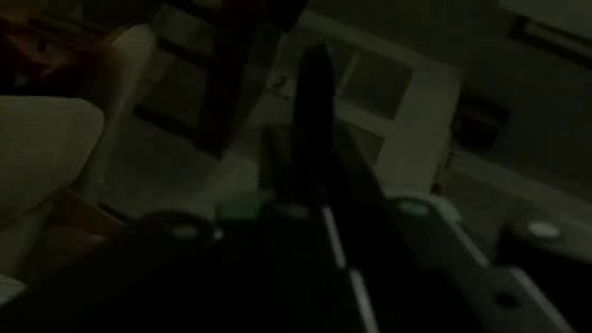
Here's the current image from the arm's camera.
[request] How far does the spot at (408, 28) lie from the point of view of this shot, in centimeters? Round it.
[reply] 321cm
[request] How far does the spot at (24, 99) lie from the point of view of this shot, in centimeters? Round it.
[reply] 123cm
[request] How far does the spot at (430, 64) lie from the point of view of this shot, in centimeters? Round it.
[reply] 325cm
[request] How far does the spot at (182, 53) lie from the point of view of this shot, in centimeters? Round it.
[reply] 270cm
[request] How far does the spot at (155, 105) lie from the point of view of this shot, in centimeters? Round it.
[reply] 264cm
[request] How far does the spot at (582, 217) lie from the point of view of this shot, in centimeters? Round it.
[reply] 329cm
